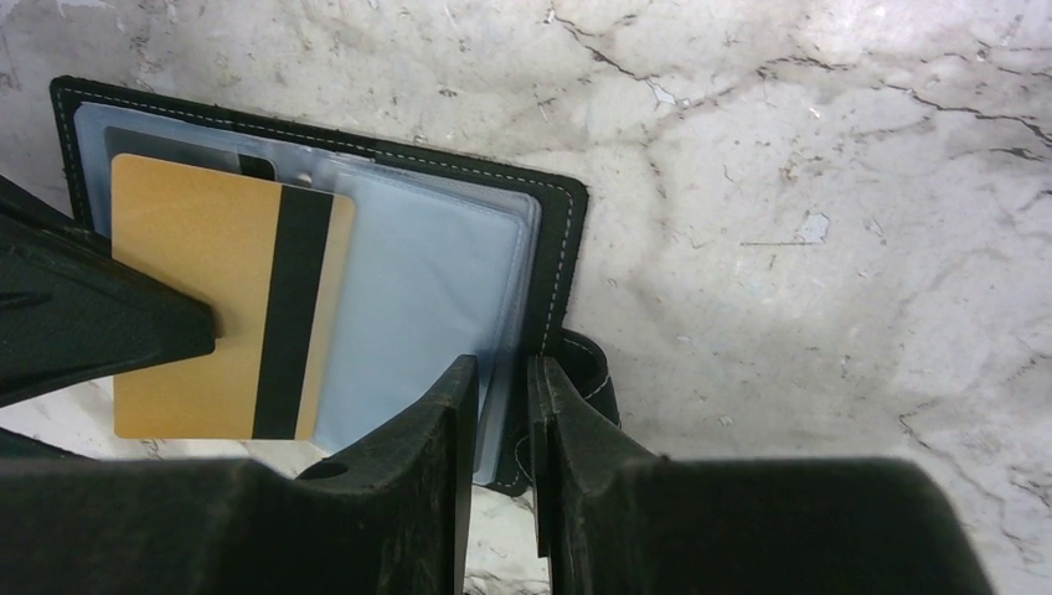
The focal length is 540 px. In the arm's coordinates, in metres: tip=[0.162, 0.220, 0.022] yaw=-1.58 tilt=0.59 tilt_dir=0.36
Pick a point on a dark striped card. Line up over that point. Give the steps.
Dark striped card: pixel (238, 238)
Where the gripper would land: (508, 361)
Error right in the picture ≈ -0.067 m
Error up in the picture ≈ 0.035 m
Picture right, in the arm's axes = (cos(yaw), sin(yaw)) = (cos(-1.58), sin(-1.58)) = (-0.009, -1.000)
Picture up, in the arm's axes = (-sin(yaw), cos(yaw)) = (1.000, -0.009)
Move = error right * picture right + error up * picture up = -0.067 * (-0.009, -1.000) + 0.035 * (1.000, -0.009) = (0.036, 0.067) m
Target = tip + move = (0.162, 0.220) + (0.036, 0.067) = (0.198, 0.287) m
Length of the move = sqrt(0.036^2 + 0.067^2) = 0.076 m
Lined up before moving (within 0.02 m)? 0.076 >= 0.02, so no
